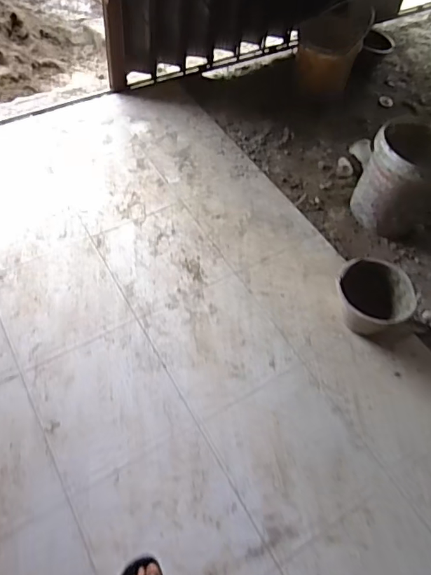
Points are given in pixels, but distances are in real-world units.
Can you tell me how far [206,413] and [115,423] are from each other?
10.38 inches

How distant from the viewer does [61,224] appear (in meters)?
1.737

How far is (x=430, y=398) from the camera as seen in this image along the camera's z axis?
1578mm

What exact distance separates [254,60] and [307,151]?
0.687 metres

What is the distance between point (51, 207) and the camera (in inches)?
70.06

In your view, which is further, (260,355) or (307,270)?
(307,270)

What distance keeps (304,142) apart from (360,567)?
1.595 meters

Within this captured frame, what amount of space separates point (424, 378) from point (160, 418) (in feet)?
2.819

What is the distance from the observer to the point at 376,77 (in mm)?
2409

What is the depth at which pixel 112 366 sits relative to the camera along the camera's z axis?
1477mm

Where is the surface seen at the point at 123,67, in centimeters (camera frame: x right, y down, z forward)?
(-42.9, -101.3, 208.7)

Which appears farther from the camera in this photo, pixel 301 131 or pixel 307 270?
pixel 301 131

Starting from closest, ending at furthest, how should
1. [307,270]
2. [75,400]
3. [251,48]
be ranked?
[75,400] → [307,270] → [251,48]

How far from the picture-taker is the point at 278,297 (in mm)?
1676

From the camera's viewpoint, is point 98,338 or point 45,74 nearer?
point 98,338

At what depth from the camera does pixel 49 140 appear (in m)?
1.943

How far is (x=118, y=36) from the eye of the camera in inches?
76.74

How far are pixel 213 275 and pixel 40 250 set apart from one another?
24.74 inches

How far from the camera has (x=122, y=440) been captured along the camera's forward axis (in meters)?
1.346

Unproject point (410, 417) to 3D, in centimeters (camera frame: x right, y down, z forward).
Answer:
(59.0, 39.0, 152.8)

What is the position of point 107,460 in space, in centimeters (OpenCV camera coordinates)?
(-29.8, 46.5, 132.2)

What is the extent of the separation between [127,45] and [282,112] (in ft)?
2.525

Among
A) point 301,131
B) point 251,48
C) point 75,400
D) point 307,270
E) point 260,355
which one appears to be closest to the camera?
point 75,400
